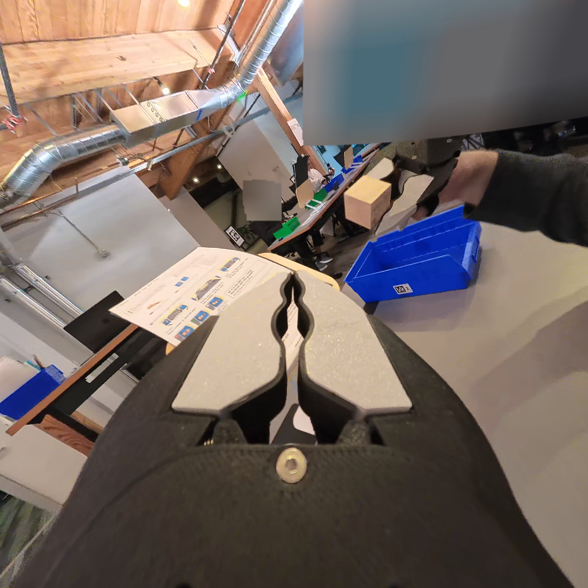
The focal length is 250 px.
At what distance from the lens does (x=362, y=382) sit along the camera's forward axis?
6.9 centimetres

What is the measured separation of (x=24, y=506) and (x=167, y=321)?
563.4 centimetres

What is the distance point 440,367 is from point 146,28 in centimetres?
450.6

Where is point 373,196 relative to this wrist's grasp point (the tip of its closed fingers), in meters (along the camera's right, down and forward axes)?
(0.090, -0.099, 0.134)

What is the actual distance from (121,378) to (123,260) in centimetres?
182.8

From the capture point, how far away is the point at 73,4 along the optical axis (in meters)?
2.216

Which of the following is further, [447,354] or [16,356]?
[16,356]

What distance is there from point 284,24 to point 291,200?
2095 mm

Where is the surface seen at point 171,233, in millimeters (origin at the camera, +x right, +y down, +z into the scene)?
(-2263, -1122, 4575)

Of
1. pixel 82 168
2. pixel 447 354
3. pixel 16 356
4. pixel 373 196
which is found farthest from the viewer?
pixel 82 168

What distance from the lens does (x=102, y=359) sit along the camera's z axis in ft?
4.532

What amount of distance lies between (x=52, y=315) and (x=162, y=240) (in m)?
1.907

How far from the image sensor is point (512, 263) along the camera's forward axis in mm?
512

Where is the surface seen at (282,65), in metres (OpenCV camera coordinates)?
(-0.190, -3.683, 3.974)

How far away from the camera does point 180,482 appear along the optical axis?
0.046m

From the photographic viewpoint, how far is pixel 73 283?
355.9cm

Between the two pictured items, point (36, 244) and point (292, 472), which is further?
point (36, 244)

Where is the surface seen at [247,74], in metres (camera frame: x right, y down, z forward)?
(-0.689, -3.287, 3.690)

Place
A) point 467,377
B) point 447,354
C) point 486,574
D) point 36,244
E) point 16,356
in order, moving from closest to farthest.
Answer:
point 486,574 → point 467,377 → point 447,354 → point 16,356 → point 36,244

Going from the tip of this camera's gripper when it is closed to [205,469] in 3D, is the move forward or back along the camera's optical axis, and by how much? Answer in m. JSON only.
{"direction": "back", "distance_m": 0.094}

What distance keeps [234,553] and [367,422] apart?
0.119ft

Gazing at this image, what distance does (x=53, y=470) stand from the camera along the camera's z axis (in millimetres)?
2768

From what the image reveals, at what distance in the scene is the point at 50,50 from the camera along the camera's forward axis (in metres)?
2.316

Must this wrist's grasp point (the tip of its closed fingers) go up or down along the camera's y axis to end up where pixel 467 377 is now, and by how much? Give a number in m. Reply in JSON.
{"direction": "down", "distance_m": 0.144}

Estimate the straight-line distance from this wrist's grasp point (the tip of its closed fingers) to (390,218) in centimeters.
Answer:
21.9

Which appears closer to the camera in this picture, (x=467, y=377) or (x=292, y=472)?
(x=292, y=472)

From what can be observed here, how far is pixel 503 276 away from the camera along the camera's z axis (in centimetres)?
50.2
